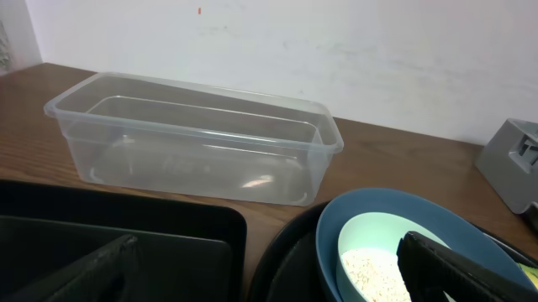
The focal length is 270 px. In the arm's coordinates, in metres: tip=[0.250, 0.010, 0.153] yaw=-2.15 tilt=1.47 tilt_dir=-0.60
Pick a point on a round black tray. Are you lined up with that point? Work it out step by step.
Round black tray: at (287, 279)
Spot straight below the gripper: below the image
Gap right in the image ≈ 0.046 m
Gap up in the image ≈ 0.094 m
Image right, in the arm's axes = (cos(yaw), sin(yaw)) = (cos(-2.15), sin(-2.15)) = (-0.547, -0.837)
Image up, in the arm's axes = (-sin(yaw), cos(yaw)) = (0.837, -0.547)
Move = gap right × image right + gap up × image up = 0.046 × (-0.547, -0.837) + 0.094 × (0.837, -0.547) = (0.054, -0.090) m
New position = tip + move = (0.250, 0.010) + (0.054, -0.090) = (0.304, -0.080) m
Distance to move = √(0.054² + (-0.090)²) = 0.105 m
Lined up (within 0.02 m)? 0.105 ≥ 0.02, so no
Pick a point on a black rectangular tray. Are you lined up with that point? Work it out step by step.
Black rectangular tray: at (60, 221)
Spot straight below the gripper: below the image
Gap right in the image ≈ -0.185 m
Gap up in the image ≈ 0.131 m
Image right, in the arm's axes = (cos(yaw), sin(yaw)) = (cos(-2.15), sin(-2.15)) = (-0.547, -0.837)
Image up, in the arm's axes = (-sin(yaw), cos(yaw)) = (0.837, -0.547)
Move = gap right × image right + gap up × image up = -0.185 × (-0.547, -0.837) + 0.131 × (0.837, -0.547) = (0.211, 0.083) m
New position = tip + move = (0.250, 0.010) + (0.211, 0.083) = (0.461, 0.093) m
Distance to move = √(0.211² + 0.083²) = 0.227 m
Lined up (within 0.02 m)? 0.227 ≥ 0.02, so no
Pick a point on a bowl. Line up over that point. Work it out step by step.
Bowl: at (397, 202)
Spot straight below the gripper: below the image
Gap right in the image ≈ 0.174 m
Gap up in the image ≈ 0.180 m
Image right, in the arm's axes = (cos(yaw), sin(yaw)) = (cos(-2.15), sin(-2.15)) = (-0.547, -0.837)
Image up, in the arm's axes = (-sin(yaw), cos(yaw)) = (0.837, -0.547)
Move = gap right × image right + gap up × image up = 0.174 × (-0.547, -0.837) + 0.180 × (0.837, -0.547) = (0.055, -0.244) m
New position = tip + move = (0.250, 0.010) + (0.055, -0.244) = (0.305, -0.234) m
Distance to move = √(0.055² + (-0.244)²) = 0.250 m
Lined up to begin with (within 0.02 m)? 0.250 ≥ 0.02, so no
